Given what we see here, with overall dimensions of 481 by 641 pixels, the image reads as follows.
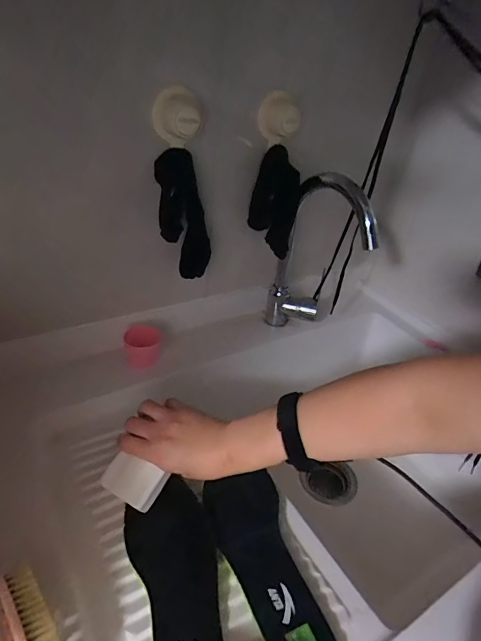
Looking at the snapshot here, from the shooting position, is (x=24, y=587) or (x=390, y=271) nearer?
(x=24, y=587)

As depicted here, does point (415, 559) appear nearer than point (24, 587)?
No

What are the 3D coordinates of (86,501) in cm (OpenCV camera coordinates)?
(-18.4, 21.5, 48.4)

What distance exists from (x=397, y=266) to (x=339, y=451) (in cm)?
60.8

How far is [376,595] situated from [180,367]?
0.49m

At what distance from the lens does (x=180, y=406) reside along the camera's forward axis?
0.50 meters

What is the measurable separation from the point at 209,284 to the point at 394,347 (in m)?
0.39

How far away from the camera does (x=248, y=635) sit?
0.38 metres

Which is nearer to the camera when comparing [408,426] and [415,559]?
[408,426]

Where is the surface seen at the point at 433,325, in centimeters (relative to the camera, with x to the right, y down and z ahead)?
(40.3, 1.0, 84.8)

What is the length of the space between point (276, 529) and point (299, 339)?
0.39m

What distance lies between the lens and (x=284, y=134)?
2.027 ft

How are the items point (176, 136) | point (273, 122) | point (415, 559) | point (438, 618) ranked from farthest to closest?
point (415, 559), point (273, 122), point (176, 136), point (438, 618)

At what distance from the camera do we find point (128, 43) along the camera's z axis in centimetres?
79.7

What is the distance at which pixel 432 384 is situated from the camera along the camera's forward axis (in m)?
0.33

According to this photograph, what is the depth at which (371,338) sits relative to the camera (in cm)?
81.2

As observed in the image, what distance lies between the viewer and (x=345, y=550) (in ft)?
2.31

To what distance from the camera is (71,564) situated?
1.370 feet

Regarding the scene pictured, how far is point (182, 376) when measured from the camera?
0.64 m

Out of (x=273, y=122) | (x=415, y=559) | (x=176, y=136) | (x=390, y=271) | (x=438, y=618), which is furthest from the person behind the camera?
(x=390, y=271)

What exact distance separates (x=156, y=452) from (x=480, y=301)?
2.104ft

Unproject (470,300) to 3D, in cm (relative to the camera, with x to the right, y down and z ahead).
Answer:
(43.6, -3.8, 77.3)

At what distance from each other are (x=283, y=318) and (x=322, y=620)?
0.49 meters
